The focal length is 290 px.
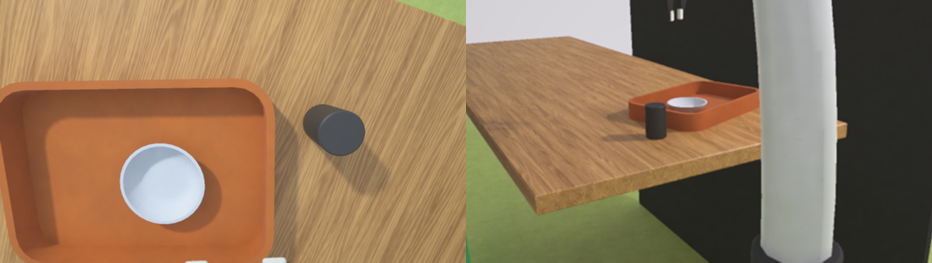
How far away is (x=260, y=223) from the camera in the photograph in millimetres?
304

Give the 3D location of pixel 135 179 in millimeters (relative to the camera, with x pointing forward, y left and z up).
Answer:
(290, 99, -49)

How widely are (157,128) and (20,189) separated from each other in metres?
0.15

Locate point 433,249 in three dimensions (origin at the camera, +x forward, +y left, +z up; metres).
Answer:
(0.308, -0.214, -0.127)

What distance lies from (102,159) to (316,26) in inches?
9.84

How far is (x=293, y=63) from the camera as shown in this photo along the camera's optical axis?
0.906 ft

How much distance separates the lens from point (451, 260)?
0.31m

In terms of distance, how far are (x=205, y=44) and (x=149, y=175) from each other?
14.2 centimetres

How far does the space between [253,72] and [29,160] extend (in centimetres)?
24.8

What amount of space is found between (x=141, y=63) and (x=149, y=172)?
110mm

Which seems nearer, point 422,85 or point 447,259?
point 422,85

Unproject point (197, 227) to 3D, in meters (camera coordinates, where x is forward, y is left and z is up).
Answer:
(0.306, 0.038, -0.102)

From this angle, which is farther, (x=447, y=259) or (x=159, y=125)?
(x=447, y=259)

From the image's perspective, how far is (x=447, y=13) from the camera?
3.726ft

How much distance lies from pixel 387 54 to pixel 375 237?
0.626 feet

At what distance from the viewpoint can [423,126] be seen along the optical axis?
0.931 feet

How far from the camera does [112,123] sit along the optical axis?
0.945 ft

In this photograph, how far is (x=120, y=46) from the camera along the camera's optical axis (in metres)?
0.28

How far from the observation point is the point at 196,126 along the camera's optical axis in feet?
0.94

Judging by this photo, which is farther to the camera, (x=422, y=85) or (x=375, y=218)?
(x=375, y=218)

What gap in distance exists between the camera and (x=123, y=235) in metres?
0.31
